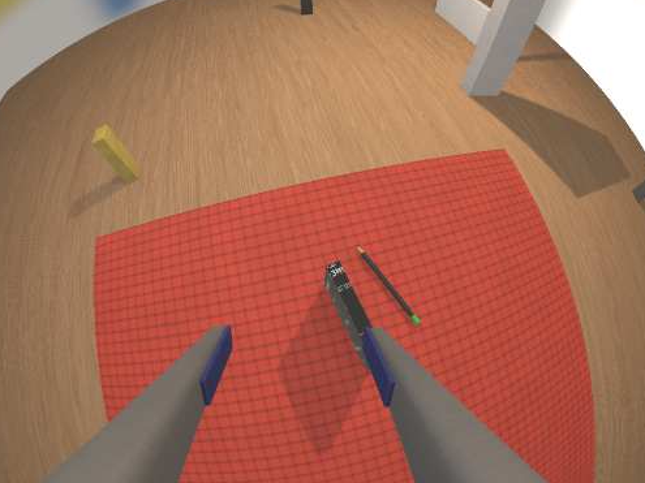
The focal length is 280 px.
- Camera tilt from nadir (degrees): 21
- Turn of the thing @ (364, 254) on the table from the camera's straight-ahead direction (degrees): 41
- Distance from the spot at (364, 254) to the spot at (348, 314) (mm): 115
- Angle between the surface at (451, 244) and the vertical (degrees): 90
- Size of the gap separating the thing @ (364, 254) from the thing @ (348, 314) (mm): 49
